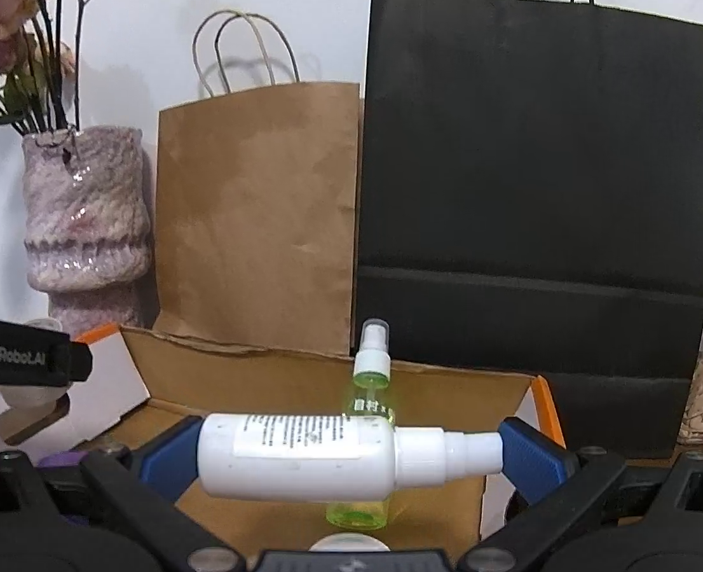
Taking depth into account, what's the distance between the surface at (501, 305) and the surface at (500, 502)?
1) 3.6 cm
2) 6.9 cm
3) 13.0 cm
3)
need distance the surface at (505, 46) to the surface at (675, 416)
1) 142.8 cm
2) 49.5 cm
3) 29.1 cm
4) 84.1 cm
3)
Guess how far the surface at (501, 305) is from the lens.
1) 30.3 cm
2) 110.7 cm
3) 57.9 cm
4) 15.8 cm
1)
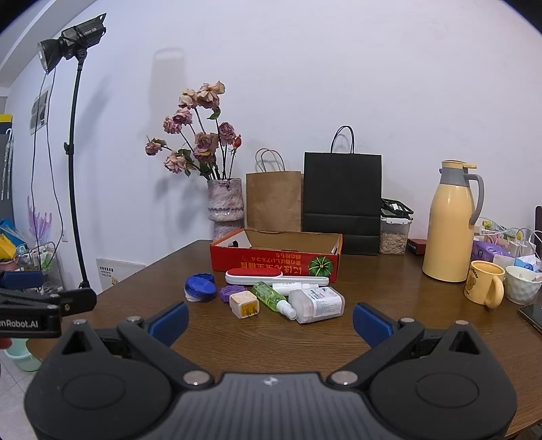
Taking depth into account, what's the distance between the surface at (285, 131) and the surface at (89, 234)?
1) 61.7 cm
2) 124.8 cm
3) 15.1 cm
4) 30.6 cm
2)
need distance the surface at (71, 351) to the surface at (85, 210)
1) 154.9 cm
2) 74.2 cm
1)
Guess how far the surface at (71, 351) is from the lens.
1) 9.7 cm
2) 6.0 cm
2)
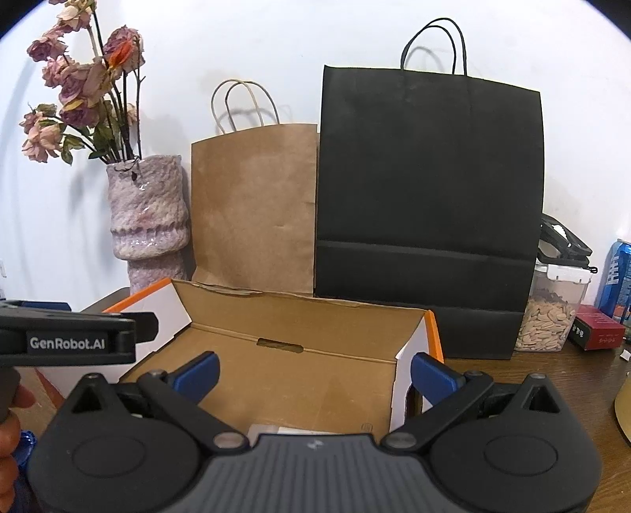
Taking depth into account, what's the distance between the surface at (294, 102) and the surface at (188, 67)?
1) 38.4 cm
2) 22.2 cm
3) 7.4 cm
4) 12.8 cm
2)
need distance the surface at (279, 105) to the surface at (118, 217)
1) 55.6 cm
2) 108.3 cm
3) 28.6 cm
3)
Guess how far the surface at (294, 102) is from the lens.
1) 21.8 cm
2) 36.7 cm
2)
